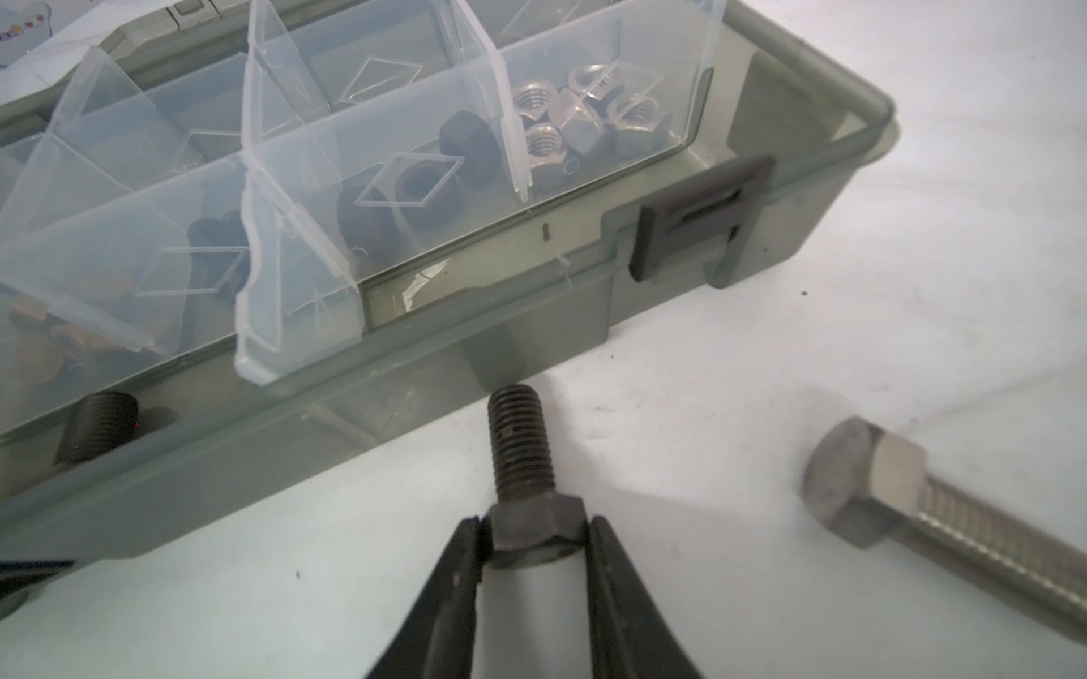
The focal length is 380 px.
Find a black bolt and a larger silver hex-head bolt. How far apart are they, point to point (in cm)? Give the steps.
Black bolt: at (518, 448), depth ~ 9.9 cm
Larger silver hex-head bolt: at (873, 496), depth ~ 7.4 cm
Gap in the image plane ~ 7.0 cm
Depth gap = 9.9 - 7.4 = 2.5 cm
Distance = sqrt(gap in the image plane**2 + depth gap**2) = sqrt(7.0**2 + 2.5**2) = 7.4 cm
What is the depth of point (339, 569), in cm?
10.6
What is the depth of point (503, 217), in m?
0.149
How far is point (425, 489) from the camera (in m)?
0.112
